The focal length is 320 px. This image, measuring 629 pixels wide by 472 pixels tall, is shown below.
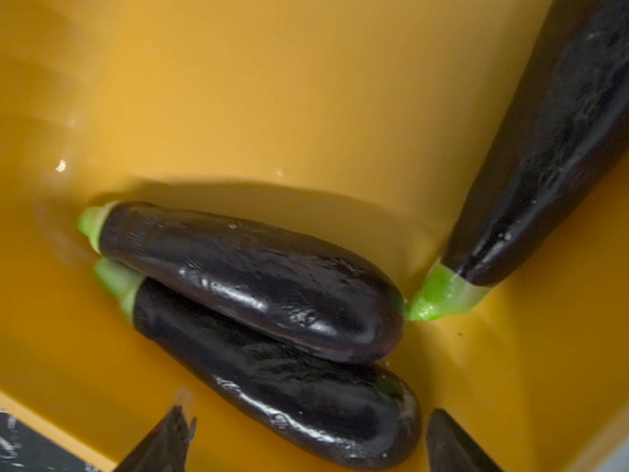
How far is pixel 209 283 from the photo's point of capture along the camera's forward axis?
0.421ft

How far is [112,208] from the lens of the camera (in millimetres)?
142

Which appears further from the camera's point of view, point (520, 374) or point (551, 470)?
point (520, 374)

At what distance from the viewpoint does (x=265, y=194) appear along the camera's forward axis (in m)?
0.154

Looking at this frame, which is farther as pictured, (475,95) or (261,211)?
(261,211)

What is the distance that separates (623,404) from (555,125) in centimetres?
7.6

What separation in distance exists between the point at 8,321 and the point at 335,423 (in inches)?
5.28

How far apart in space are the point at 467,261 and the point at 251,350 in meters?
0.090

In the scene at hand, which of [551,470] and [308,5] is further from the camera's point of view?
[308,5]

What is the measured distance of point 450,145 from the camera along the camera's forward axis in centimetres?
13.8

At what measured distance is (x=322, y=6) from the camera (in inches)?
5.29

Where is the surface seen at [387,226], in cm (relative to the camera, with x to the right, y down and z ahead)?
(3.3, -0.4, 14.9)

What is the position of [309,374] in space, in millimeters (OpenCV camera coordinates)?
(-2, 52, 129)

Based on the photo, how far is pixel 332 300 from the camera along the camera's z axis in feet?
0.392

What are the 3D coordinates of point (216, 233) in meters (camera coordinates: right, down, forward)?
(-0.041, -0.001, 0.133)

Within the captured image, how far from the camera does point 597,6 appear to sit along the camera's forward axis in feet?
0.318

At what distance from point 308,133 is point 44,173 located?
12.7cm

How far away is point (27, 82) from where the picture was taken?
0.133 metres

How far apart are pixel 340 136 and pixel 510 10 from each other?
0.248 feet

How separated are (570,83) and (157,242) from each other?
15.3 cm

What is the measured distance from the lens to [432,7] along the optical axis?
0.421 feet
